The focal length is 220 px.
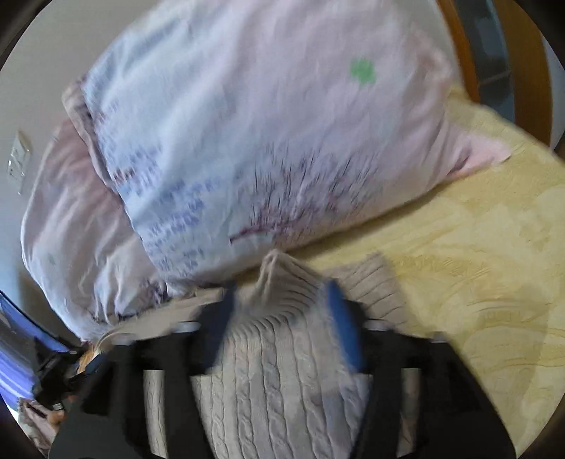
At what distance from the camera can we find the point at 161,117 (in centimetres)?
15.4

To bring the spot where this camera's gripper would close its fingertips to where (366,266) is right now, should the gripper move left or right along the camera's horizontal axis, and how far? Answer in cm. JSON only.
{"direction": "right", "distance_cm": 6.3}

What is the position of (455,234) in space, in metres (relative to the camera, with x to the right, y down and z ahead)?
(0.147, 0.004, 0.142)

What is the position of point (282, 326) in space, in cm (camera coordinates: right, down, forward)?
(0.0, 7.5, 15.8)

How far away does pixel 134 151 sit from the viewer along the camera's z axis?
0.580 feet

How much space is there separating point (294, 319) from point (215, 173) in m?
0.129

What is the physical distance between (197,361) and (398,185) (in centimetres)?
17.9

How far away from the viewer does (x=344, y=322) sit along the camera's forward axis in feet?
0.268

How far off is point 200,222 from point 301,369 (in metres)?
0.146

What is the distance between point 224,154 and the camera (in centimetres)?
15.5

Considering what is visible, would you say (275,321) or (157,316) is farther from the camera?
(157,316)

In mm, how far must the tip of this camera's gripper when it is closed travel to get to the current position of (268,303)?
34

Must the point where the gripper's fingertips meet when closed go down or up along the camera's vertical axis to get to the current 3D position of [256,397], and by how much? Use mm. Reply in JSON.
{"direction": "down", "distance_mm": 85}

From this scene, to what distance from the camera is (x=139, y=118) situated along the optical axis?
6.36 inches

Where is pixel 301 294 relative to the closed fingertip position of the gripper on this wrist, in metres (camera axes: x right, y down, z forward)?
(0.013, 0.012, 0.028)

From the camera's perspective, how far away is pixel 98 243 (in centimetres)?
24.5

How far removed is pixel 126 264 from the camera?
25.9 centimetres

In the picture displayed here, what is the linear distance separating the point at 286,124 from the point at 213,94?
0.204 ft

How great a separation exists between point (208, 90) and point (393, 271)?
20.5cm

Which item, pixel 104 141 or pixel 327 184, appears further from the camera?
pixel 104 141

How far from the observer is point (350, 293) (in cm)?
14.9

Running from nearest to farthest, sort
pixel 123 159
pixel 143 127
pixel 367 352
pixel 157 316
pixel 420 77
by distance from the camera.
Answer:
pixel 367 352 < pixel 420 77 < pixel 143 127 < pixel 123 159 < pixel 157 316

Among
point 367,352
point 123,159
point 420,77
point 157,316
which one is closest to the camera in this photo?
point 367,352

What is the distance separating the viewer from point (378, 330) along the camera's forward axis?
0.231 feet

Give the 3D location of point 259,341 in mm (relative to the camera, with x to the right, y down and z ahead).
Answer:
(-18, 91, 161)

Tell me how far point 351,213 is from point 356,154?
5.1 centimetres

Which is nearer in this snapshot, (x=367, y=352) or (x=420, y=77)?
(x=367, y=352)
